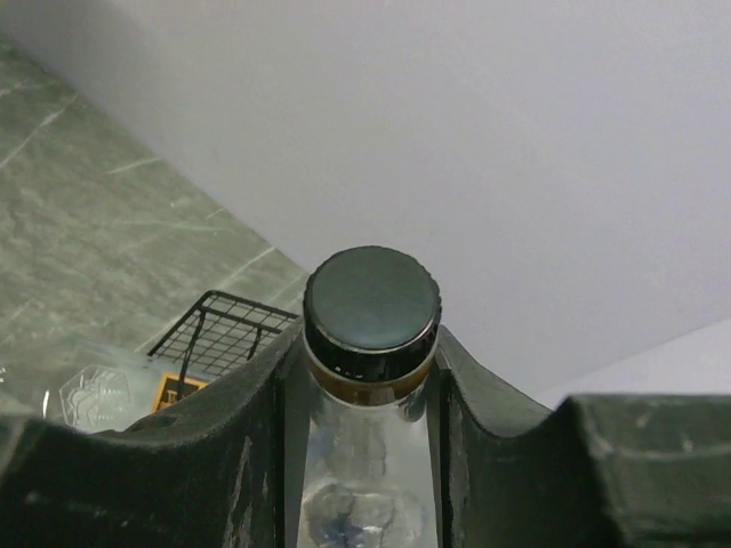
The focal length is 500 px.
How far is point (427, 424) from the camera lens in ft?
0.414

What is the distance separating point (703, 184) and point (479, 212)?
0.656 ft

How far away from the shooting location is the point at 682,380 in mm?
492

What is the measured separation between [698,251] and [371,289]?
18.83 inches

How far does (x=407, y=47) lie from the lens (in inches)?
16.16

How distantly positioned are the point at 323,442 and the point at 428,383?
1.27 inches

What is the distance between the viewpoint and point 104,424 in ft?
0.996

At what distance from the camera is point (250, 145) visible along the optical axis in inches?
19.75

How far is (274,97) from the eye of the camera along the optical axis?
18.29 inches

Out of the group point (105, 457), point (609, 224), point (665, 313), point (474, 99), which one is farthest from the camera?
point (665, 313)

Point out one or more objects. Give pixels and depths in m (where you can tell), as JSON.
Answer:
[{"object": "wine bottle", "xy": [368, 456]}, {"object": "black screw cap", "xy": [370, 299], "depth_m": 0.103}]

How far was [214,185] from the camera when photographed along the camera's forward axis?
0.542 meters

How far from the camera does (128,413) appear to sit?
1.023ft

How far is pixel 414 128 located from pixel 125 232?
279mm

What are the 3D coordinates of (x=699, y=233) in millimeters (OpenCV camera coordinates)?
(316, -38, 448)

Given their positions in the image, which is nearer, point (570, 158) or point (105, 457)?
point (105, 457)

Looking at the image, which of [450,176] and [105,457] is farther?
[450,176]

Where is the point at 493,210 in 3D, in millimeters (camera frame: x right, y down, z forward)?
(128, -63, 487)
